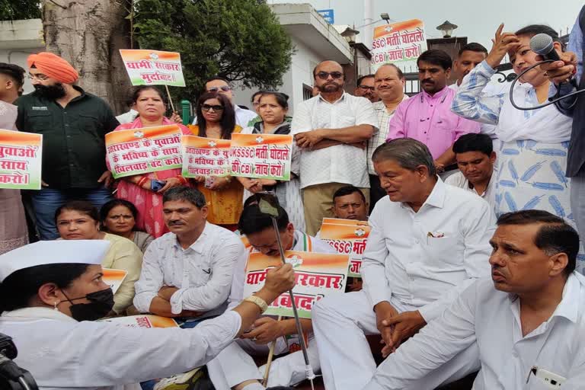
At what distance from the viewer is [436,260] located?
3.30m

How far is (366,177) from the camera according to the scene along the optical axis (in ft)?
16.3

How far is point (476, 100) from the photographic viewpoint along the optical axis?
3.66 m

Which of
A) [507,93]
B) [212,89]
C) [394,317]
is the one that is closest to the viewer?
[394,317]

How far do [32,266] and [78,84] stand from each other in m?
5.09

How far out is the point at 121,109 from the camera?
291 inches

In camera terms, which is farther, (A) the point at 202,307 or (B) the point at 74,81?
(B) the point at 74,81

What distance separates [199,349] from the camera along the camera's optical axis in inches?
94.3

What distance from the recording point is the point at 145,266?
14.2 feet

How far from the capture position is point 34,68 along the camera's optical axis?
15.7 feet

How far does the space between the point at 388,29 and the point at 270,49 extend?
488 cm

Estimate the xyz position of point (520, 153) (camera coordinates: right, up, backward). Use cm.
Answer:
(145, 26, -338)

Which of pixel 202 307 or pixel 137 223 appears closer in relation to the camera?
pixel 202 307

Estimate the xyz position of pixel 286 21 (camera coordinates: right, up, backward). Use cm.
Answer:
(-15, 452, -1388)

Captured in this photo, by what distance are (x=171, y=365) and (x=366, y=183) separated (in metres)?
3.03

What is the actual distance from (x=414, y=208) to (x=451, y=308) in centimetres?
87

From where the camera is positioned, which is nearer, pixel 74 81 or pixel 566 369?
pixel 566 369

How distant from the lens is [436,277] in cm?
328

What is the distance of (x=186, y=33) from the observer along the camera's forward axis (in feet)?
35.0

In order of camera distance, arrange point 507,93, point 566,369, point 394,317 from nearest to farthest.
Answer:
1. point 566,369
2. point 394,317
3. point 507,93

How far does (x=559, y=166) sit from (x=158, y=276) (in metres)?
3.01

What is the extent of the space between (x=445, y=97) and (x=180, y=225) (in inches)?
102

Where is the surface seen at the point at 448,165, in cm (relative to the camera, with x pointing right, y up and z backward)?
(134, 25, -459)
